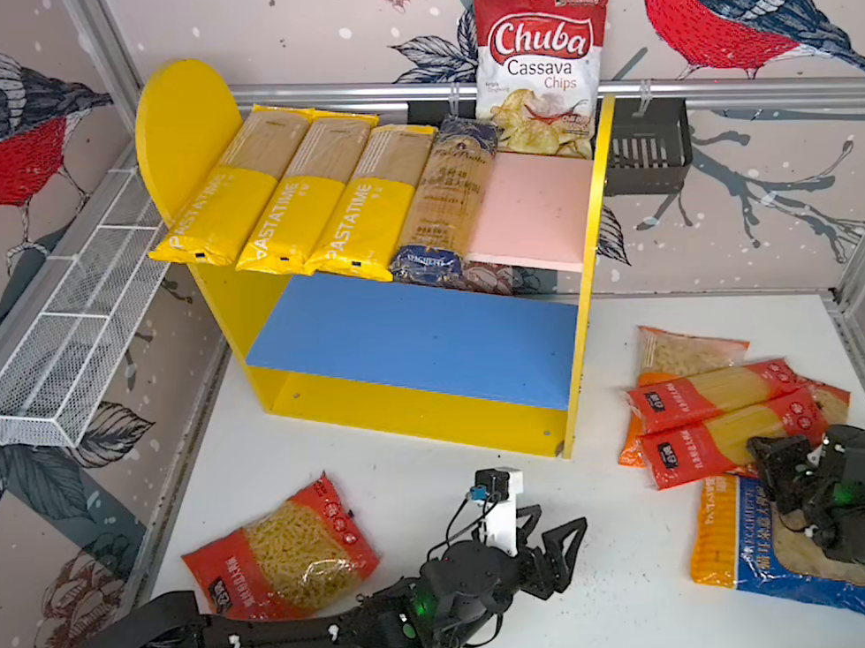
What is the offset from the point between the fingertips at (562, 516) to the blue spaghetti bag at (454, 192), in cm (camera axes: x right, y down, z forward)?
-12.8, -38.8, -3.2
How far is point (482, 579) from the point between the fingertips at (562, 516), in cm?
20.2
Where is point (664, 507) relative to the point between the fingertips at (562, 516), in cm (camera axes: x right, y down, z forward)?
16.4, 2.7, 16.0
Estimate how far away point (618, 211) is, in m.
1.15
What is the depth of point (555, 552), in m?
0.69
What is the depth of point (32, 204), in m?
0.77
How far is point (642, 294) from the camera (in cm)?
126.4
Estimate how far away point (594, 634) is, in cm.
84.5
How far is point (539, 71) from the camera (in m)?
0.86
